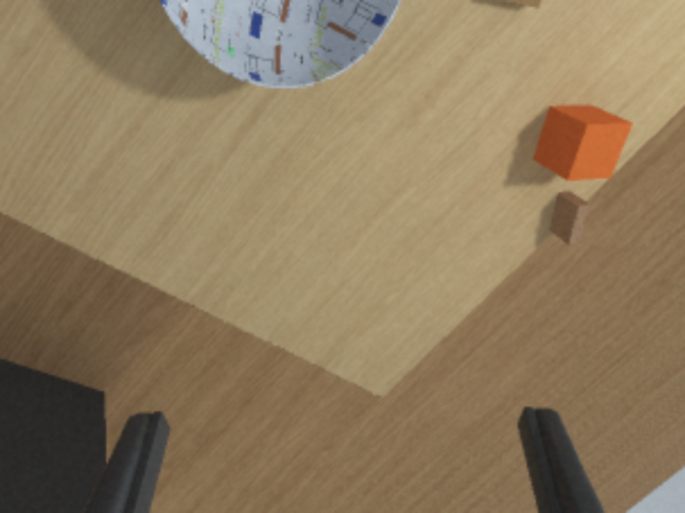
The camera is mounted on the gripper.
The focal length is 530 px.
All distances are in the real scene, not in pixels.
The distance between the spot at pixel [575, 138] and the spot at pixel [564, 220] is 0.131 m.
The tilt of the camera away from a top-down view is 38°.
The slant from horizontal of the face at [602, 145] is 0°.
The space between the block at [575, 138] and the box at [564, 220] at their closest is 0.043 m.
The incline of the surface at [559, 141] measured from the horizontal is 90°.
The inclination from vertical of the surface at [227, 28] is 47°.
